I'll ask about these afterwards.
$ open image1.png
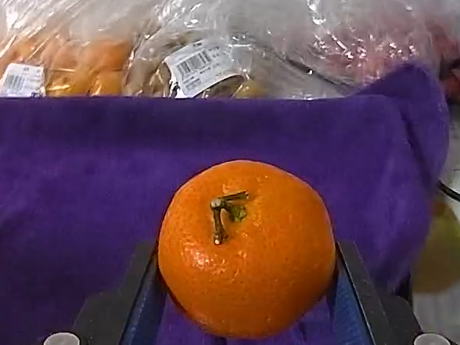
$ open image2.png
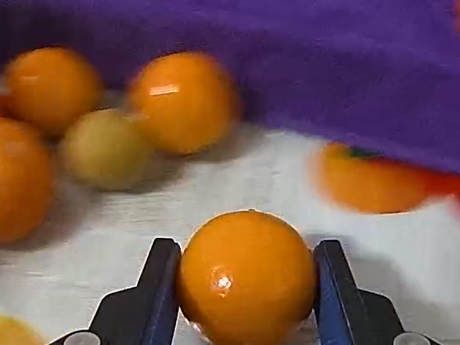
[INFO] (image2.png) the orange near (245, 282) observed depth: 100 millimetres
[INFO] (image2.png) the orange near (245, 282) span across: 33 millimetres
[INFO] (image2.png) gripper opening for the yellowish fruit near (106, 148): 28 millimetres
